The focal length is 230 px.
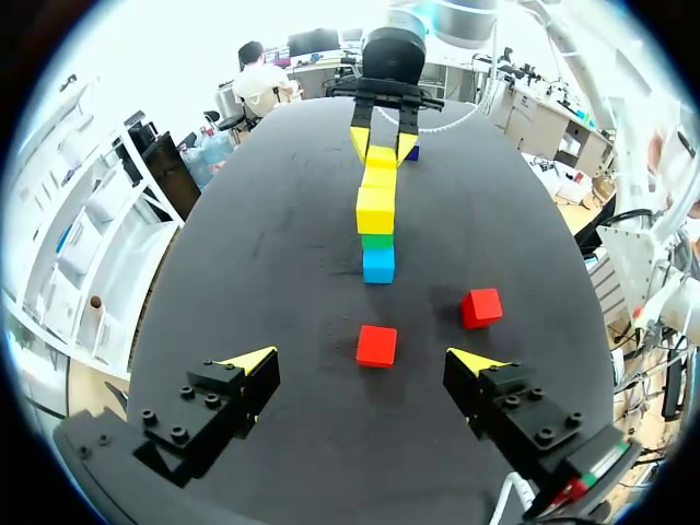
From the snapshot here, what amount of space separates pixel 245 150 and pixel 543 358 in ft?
2.148

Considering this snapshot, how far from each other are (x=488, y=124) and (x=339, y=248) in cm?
58.6

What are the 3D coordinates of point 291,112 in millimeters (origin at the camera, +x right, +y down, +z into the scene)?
(-209, -470, 556)

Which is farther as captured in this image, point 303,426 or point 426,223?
point 426,223

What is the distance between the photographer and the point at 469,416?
7.0cm

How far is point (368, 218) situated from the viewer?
18.4 centimetres

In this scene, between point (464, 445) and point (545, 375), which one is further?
point (545, 375)

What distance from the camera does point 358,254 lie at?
0.264 m

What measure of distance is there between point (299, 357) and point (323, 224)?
0.546 ft

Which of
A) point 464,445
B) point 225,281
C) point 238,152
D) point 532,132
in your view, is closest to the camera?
point 464,445

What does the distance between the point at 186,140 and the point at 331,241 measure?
2.296 m

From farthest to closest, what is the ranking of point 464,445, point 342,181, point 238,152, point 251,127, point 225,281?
point 251,127 > point 238,152 > point 342,181 > point 225,281 > point 464,445

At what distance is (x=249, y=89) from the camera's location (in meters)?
1.312

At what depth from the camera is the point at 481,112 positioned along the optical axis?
21.22 inches

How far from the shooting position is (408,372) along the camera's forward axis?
0.192 meters

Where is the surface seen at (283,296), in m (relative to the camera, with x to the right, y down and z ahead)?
(-0.083, 0.031, 0.239)

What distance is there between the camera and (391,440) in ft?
0.518

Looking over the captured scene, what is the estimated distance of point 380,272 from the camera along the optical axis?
0.224 m

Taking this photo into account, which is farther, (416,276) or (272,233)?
(272,233)

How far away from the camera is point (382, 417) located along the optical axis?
0.171 m

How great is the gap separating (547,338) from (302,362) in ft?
0.888

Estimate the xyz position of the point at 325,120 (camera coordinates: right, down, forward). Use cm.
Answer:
(-8.8, -36.7, 48.7)

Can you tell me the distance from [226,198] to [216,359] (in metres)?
0.274
